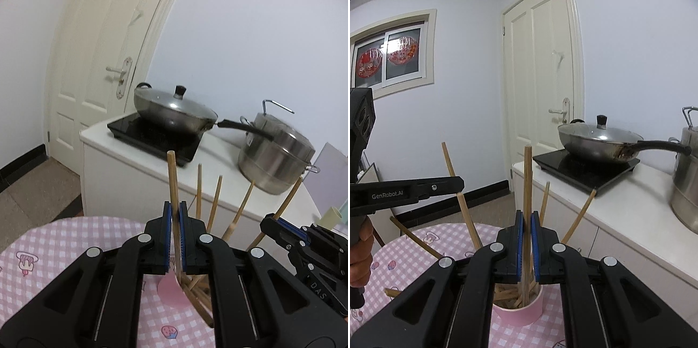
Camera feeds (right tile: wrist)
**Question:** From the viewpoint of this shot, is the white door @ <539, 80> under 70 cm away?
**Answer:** no

